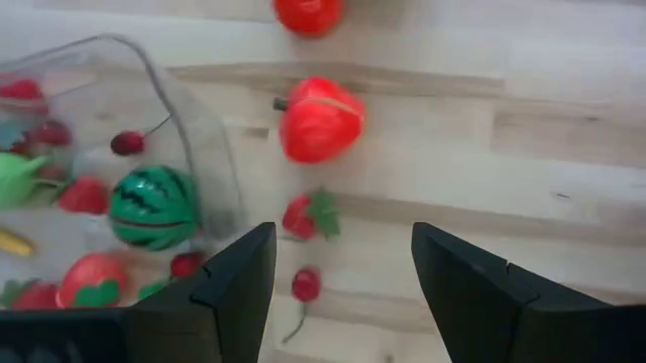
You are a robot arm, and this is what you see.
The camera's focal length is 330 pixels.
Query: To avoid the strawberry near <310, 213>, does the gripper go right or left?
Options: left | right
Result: right
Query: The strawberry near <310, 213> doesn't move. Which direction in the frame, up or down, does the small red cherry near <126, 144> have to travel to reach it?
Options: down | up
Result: down
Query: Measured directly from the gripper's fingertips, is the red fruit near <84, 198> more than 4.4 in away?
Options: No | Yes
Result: Yes
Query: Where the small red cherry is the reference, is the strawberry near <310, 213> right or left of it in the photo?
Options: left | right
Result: right
